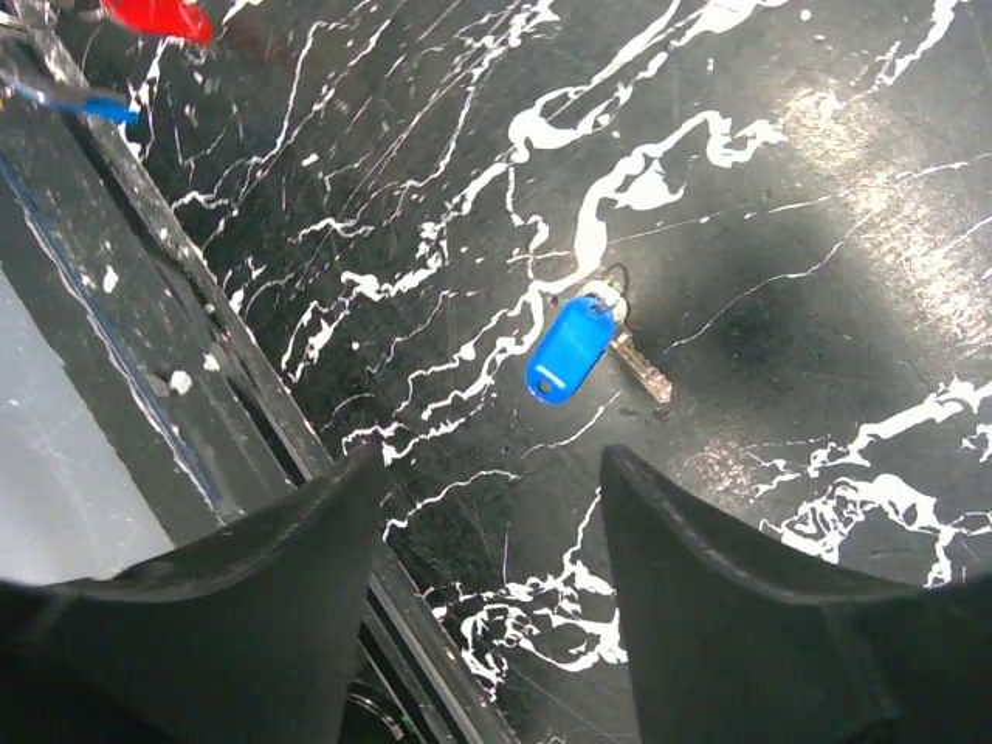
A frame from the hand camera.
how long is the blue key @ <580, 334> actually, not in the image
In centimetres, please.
4.8
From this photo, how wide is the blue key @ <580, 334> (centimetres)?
2.1
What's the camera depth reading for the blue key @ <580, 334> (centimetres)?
23.4
